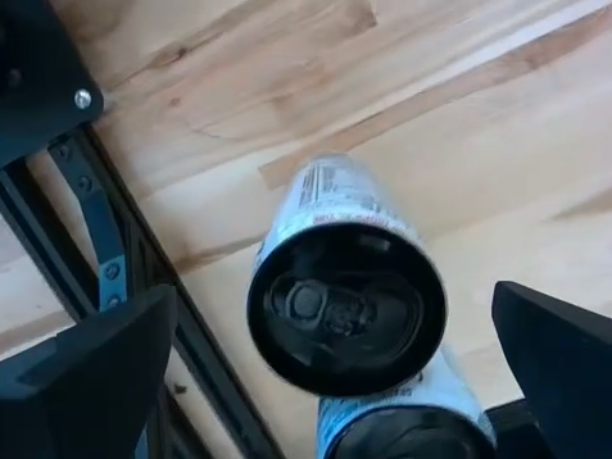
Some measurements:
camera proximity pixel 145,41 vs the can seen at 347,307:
the can seen at 347,307
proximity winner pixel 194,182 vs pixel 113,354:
pixel 113,354
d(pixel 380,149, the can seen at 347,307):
6.3 inches
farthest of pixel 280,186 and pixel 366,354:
pixel 280,186
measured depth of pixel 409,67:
9.5 inches
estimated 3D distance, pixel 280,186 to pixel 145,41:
4.6 inches
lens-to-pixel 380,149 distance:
10.1 inches
